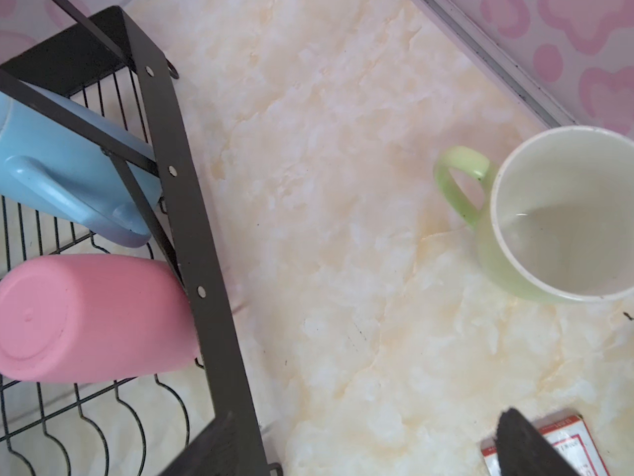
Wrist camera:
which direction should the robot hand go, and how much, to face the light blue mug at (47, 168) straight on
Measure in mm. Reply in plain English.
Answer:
For the TCP to aim directly at the light blue mug at (47, 168), the required in-plane correction is 201 millimetres left and 33 millimetres up.
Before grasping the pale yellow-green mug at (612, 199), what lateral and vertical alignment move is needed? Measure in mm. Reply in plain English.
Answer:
Before approaching the pale yellow-green mug at (612, 199), the arm must first move 137 millimetres right and 25 millimetres up.
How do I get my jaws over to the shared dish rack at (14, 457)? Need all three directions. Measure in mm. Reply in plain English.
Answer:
To bring the fingertips to the shared dish rack, the gripper must move 290 millimetres left, 184 millimetres down and 106 millimetres forward.
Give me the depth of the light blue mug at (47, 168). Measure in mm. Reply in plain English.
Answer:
The depth at the light blue mug at (47, 168) is 210 millimetres.
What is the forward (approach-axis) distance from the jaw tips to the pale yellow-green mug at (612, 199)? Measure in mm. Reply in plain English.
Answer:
The fingertips would come level with the pale yellow-green mug at (612, 199) after a forward move of 113 millimetres.
